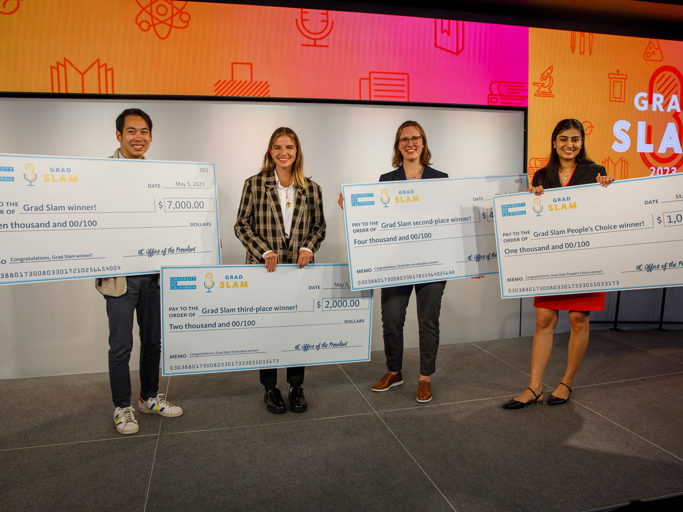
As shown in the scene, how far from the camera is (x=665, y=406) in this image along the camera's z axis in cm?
247

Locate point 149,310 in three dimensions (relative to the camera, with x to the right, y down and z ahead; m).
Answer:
(-1.03, 0.29, 2.31)

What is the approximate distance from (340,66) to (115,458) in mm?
2922

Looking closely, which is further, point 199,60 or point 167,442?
point 199,60

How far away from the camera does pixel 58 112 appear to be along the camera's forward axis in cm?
296

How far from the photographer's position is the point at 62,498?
171cm

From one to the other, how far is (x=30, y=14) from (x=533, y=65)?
3.78 m

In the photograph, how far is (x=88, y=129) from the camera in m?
3.00

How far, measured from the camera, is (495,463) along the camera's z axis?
1.91m

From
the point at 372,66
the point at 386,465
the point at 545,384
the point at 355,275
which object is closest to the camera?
the point at 386,465

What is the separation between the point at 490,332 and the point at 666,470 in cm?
198

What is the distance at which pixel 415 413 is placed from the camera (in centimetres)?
240

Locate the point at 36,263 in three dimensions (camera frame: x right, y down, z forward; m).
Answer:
(-1.44, 0.03, 2.05)

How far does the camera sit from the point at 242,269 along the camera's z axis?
222cm

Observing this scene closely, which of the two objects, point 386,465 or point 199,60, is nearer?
point 386,465

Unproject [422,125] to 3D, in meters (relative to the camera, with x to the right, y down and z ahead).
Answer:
(0.66, -1.06, 3.49)

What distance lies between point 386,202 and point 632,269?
4.51ft

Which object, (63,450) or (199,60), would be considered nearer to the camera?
(63,450)

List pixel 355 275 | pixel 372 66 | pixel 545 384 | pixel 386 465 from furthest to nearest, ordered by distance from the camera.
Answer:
pixel 372 66
pixel 545 384
pixel 355 275
pixel 386 465

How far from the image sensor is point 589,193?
2.30 meters

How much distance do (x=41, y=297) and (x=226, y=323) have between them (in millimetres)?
1726

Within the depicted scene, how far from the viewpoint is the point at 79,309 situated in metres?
3.14

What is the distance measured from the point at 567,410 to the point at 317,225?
68.7 inches
